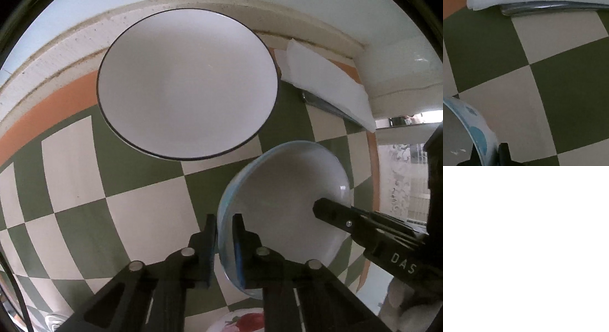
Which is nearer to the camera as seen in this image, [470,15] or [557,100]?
[557,100]

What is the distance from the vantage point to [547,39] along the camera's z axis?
0.145m

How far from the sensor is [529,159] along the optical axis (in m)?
0.142

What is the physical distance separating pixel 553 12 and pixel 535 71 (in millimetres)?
55

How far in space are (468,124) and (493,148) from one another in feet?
0.085

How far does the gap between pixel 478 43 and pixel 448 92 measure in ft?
0.186

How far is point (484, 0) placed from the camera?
0.478 feet

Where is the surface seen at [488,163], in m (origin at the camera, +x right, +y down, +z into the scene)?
(-0.020, 0.046, 0.092)

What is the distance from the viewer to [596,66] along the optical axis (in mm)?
136

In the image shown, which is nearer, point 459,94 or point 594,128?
point 594,128

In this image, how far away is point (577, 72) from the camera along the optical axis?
0.454 ft

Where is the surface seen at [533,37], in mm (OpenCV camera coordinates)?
(8, -38, 147)

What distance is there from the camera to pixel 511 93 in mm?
148

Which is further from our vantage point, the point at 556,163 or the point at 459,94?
the point at 459,94

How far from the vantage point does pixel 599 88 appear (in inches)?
5.28

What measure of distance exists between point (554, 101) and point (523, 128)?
0.035 metres

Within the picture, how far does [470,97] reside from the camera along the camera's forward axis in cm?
15.6

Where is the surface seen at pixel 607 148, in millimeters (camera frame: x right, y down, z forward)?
(71, 52, 129)

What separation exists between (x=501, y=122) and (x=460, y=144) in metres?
0.045

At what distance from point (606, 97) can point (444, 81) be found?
0.150m

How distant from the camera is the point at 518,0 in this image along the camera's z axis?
5.48 inches
